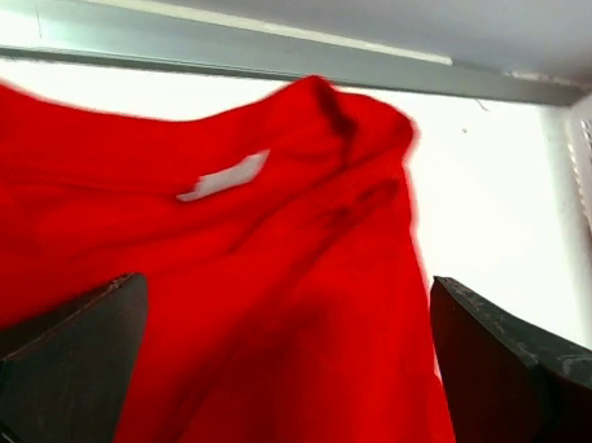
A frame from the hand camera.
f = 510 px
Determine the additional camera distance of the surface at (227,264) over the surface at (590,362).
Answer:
103 millimetres.
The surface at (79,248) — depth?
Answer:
158 millimetres.
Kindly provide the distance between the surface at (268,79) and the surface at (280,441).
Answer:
149 millimetres.
